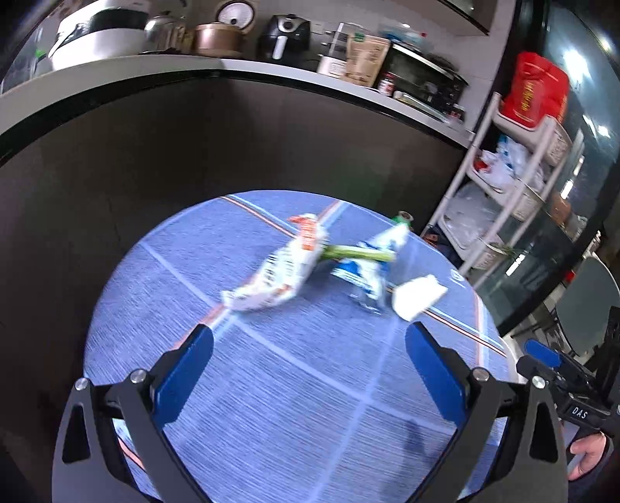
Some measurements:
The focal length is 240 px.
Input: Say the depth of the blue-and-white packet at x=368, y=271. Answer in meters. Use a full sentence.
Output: The blue-and-white packet at x=368, y=271 lies at roughly 0.258 m from the camera.
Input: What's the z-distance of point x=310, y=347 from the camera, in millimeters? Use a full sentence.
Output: Point x=310, y=347 sits 238 mm from the camera.
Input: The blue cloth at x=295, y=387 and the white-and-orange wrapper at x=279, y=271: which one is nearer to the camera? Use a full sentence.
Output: Comparing how far the blue cloth at x=295, y=387 and the white-and-orange wrapper at x=279, y=271 are from the camera, the nearer is the blue cloth.
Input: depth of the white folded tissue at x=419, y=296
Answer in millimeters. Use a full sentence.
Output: The z-distance from the camera to the white folded tissue at x=419, y=296 is 309 mm.
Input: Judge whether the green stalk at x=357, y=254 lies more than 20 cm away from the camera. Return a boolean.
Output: True
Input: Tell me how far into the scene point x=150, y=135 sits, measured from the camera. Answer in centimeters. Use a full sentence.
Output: Along the camera's viewing axis, point x=150, y=135 is 45.6 cm out.
